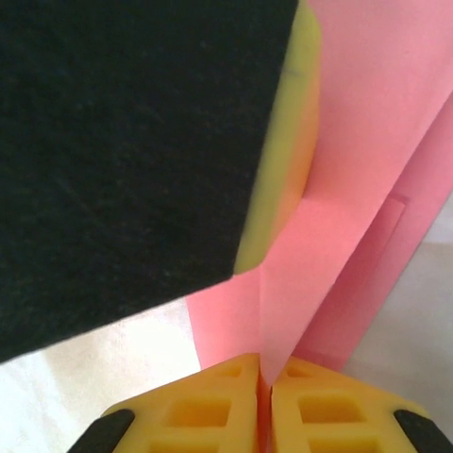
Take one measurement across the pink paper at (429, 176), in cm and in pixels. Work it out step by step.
True span ≈ 1.1 cm
Opposite edges: (409, 164), (451, 189)
Apparent span = √((451 - 409)² + (189 - 164)²) = 49 px
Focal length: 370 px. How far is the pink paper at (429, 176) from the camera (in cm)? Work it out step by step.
Depth = focal length × true span / apparent span = 370 × 1.1 / 49 = 8.3 cm
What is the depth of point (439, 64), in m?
0.084
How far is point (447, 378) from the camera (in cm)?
8.2
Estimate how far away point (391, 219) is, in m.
0.086
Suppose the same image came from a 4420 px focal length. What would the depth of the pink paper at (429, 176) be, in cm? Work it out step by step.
Depth = focal length × true span / apparent span = 4420 × 1.1 / 49 = 99.2 cm
